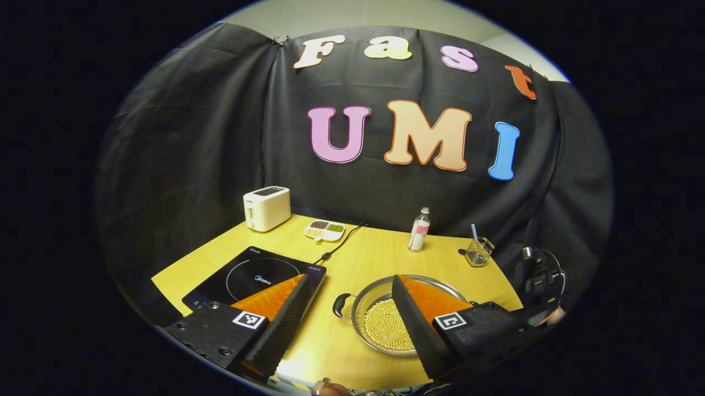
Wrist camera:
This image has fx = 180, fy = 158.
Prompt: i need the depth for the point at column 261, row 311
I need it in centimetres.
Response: 7.9 cm from the camera.

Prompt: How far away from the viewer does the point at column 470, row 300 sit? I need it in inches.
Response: Estimated at 13.6 in.

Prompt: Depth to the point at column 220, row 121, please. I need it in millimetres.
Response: I'd estimate 561 mm.

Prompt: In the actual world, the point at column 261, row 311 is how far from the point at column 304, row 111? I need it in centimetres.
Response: Somewhere around 89.0 cm.

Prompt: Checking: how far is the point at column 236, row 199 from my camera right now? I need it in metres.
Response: Estimated at 0.781 m.

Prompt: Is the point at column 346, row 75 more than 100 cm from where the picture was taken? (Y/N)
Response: N.

